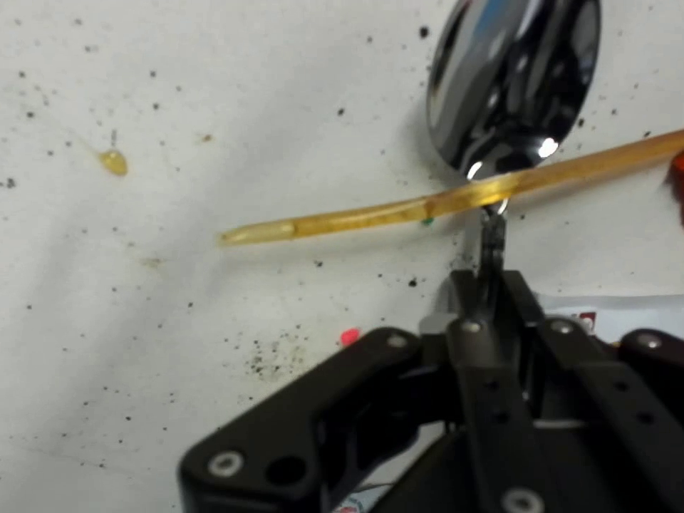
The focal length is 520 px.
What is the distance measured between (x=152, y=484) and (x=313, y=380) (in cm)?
11.9

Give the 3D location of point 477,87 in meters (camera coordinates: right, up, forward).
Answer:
(0.034, 0.042, 0.127)

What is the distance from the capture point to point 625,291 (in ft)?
0.623

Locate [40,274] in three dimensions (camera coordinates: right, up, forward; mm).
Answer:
(-81, -5, 150)

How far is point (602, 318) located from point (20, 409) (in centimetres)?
19.7

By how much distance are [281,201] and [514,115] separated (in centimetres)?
6.8

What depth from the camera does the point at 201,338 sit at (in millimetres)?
168

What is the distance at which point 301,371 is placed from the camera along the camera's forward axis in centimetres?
18.0

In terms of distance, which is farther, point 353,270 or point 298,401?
point 353,270

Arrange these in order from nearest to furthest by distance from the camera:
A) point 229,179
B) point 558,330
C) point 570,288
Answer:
point 558,330 < point 229,179 < point 570,288

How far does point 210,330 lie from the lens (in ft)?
0.548

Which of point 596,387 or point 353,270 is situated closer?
point 596,387

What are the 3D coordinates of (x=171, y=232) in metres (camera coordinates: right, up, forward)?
(-0.047, 0.007, 0.150)

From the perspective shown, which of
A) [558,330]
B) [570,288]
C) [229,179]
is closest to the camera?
[558,330]

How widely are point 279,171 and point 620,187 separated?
112 mm

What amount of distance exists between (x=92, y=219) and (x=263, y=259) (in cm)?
4.6

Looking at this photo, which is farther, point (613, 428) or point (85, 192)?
point (85, 192)

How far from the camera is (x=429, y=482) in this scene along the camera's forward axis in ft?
0.269

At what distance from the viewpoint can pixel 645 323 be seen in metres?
0.192

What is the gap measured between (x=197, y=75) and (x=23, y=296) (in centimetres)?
7.8

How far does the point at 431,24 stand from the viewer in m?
0.135

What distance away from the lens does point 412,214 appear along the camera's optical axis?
0.156m

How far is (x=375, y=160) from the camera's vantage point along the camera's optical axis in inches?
5.88
